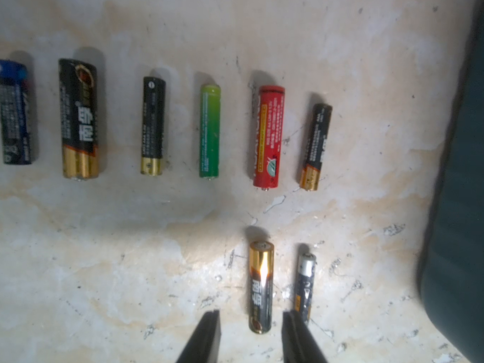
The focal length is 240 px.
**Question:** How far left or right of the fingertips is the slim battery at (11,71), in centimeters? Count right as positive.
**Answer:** -10.5

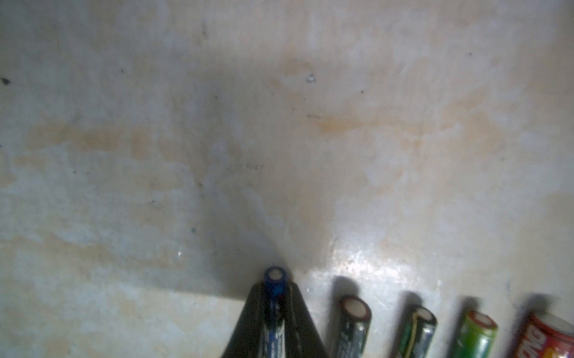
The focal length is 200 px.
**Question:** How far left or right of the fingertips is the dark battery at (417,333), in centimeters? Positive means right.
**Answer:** +6.0

